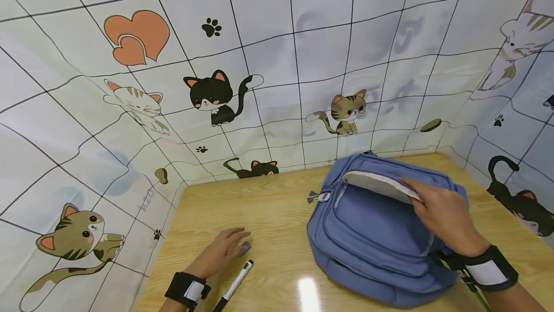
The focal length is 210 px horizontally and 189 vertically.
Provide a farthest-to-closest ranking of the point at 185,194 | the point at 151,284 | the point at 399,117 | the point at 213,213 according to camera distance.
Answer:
1. the point at 185,194
2. the point at 213,213
3. the point at 399,117
4. the point at 151,284

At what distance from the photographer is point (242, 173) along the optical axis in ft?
2.614

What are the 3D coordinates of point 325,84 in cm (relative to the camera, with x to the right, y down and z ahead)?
(13.3, -20.7, 53.1)

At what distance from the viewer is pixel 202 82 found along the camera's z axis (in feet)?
1.554

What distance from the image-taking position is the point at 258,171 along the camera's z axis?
0.799 meters

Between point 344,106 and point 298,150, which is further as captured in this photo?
point 298,150

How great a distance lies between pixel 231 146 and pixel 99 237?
39.5 cm

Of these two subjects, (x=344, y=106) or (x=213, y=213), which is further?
(x=213, y=213)

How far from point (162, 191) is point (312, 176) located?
51.7 centimetres

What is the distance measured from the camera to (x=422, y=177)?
58.5cm

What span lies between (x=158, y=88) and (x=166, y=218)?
0.463 metres

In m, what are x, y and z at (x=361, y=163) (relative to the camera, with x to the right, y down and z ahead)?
(0.283, 0.025, 0.664)

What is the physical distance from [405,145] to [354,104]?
0.936 ft

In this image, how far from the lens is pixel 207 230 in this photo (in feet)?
2.157

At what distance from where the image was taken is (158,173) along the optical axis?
65.9 centimetres

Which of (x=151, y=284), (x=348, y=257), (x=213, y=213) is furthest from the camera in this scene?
(x=213, y=213)

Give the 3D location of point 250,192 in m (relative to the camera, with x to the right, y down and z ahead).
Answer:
(-0.087, 0.147, 0.763)

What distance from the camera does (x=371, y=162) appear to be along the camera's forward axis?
2.171 ft

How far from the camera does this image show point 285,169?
0.791m

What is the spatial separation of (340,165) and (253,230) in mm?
370

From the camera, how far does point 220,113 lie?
557 millimetres

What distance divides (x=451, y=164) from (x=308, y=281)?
0.627 m

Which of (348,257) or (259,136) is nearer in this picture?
(348,257)
